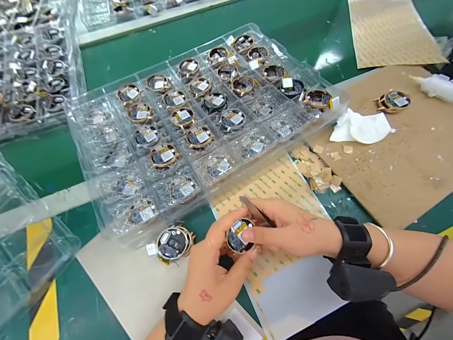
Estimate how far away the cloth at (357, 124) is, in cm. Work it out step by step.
Edge pixels: (335, 125), (393, 129)
True size ≈ 10.6 cm
Apparent size = √((393 - 335)² + (129 - 125)²) = 58 px
Focal length ≈ 200 px
Depth = focal length × true size / apparent size = 200 × 10.6 / 58 = 36.6 cm
